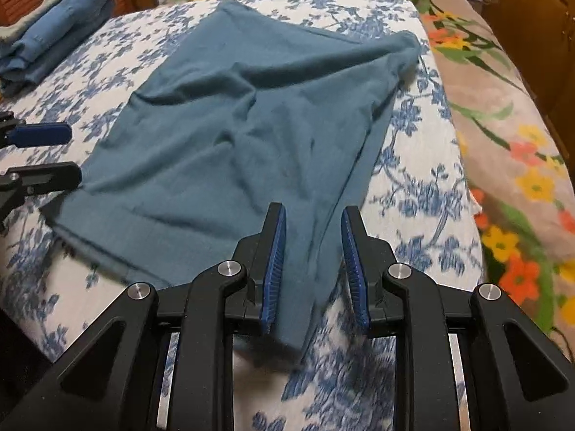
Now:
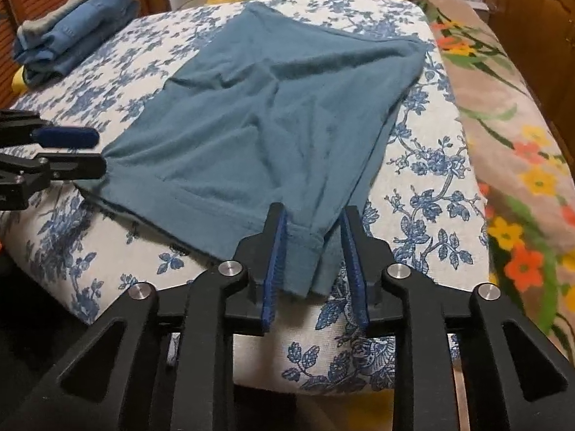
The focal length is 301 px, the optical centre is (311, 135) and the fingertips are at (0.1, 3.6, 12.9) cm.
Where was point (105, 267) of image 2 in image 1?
[68, 312]
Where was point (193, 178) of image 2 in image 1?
[163, 206]
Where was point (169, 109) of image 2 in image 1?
[135, 126]
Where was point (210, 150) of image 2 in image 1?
[180, 173]
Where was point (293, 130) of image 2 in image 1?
[272, 145]
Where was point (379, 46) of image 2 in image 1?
[365, 47]
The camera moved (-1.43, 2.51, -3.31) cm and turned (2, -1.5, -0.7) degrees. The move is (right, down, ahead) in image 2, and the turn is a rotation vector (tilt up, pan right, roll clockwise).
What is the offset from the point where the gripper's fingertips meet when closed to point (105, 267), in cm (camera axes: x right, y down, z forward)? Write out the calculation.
Same point in image 1: (68, 312)
Lens distortion: too large to triangulate
Depth ≈ 14.4 cm
Right of the camera ≈ -13.1 cm
Down from the camera ≈ 8.4 cm
From the fingertips = (right, down, depth) - fingertips = (-13.1, 8.4, 14.4) - (0.1, 3.6, 12.9) = (-13.2, 4.8, 1.5) cm
If I closed now, would that point be between the fingertips? no
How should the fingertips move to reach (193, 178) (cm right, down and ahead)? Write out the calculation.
Same point in image 1: (163, 206)
Lens distortion: too large to triangulate
Depth ≈ 18.5 cm
Right of the camera ≈ -7.7 cm
Down from the camera ≈ 2.9 cm
From the fingertips = (right, down, depth) - fingertips = (-7.7, 2.9, 18.5) - (0.1, 3.6, 12.9) = (-7.8, -0.7, 5.6) cm
If I closed now, would that point be between the fingertips? no
